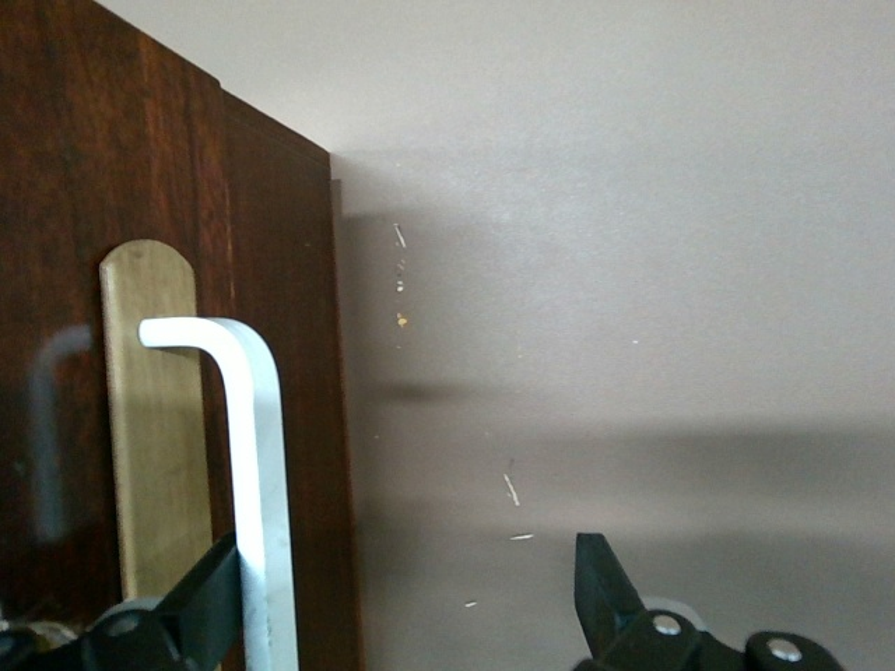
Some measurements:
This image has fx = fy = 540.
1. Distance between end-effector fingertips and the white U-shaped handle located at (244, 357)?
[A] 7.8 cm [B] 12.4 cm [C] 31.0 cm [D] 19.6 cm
A
